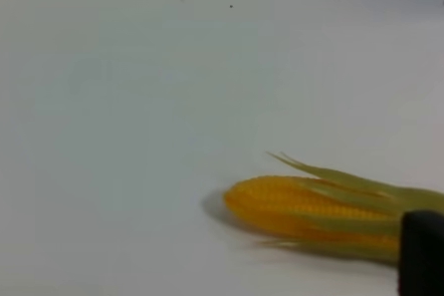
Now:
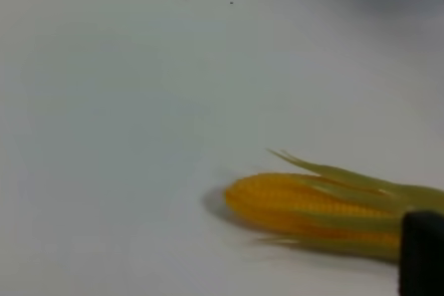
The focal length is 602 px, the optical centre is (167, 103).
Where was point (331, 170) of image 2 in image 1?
[330, 173]
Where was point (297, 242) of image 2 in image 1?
[296, 245]
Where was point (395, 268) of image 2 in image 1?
[395, 270]
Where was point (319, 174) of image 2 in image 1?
[318, 177]
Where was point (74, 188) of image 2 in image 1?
[74, 191]
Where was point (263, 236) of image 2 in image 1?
[262, 239]
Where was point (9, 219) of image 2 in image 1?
[9, 222]
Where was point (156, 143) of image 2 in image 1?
[156, 145]
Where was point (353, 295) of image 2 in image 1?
out of view
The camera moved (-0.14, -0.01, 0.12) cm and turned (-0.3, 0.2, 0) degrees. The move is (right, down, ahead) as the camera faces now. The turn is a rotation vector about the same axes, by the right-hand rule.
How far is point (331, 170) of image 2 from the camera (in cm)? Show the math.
Match in image 1: (330, 173)
Lens distortion: small
Without the rotation = (330, 173) rotated by (0.3, -0.2, 0) degrees = (328, 170)
Parallax in x = 328 - 331 = -3 px, too small to triangulate
Estimated depth ≈ 41.7 cm
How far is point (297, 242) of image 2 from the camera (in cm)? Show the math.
Match in image 1: (296, 245)
Lens distortion: small
Without the rotation = (296, 245) rotated by (0.3, -0.2, 0) degrees = (294, 242)
Parallax in x = 294 - 297 = -3 px, too small to triangulate
Estimated depth ≈ 41.7 cm
